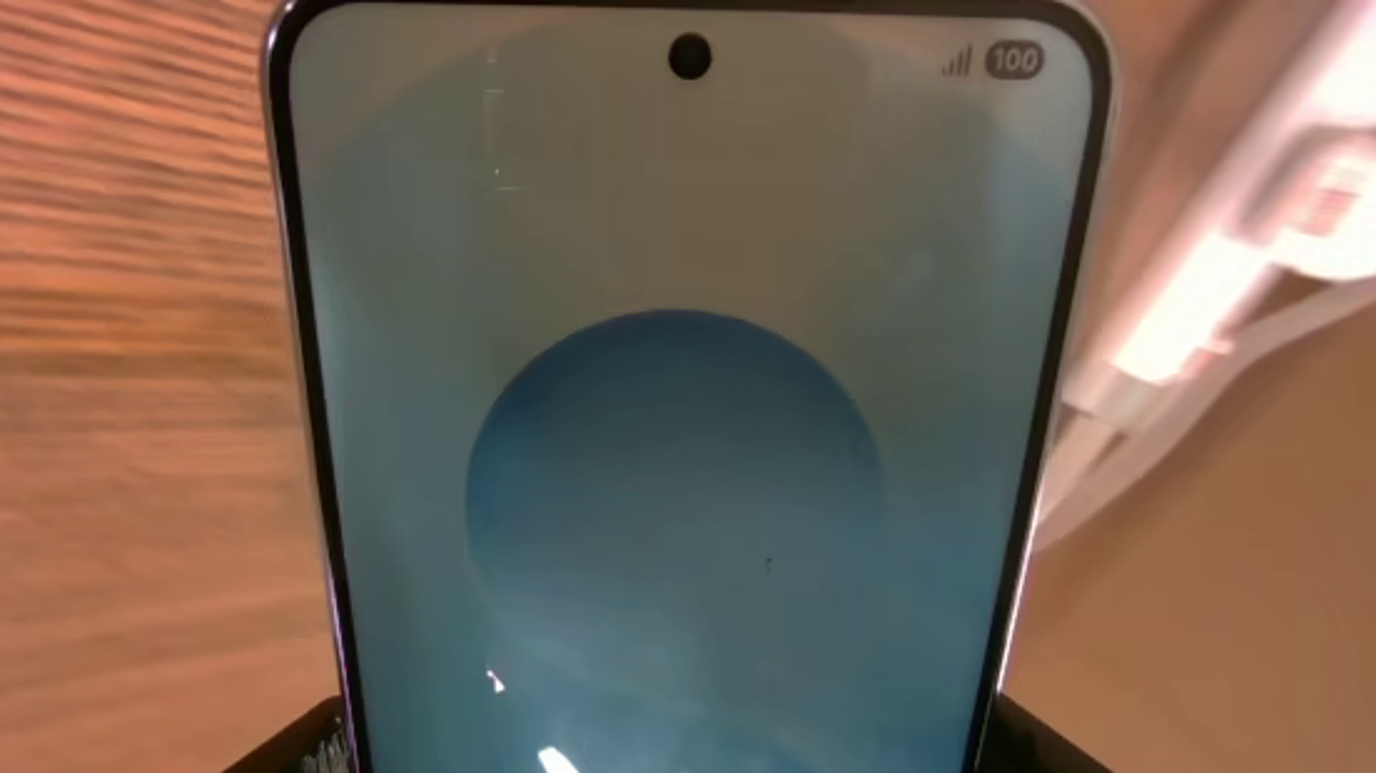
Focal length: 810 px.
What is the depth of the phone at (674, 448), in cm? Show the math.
Real size: about 7.1 cm
Opposite edges: (312, 448), (1040, 448)
Size in the image = 1040 - 312 = 728 px
Depth = focal length * real size / size in the image = 810 * 7.1 / 728 = 7.9 cm
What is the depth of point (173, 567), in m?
0.159
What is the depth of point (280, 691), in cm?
20.5
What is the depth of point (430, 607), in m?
0.085
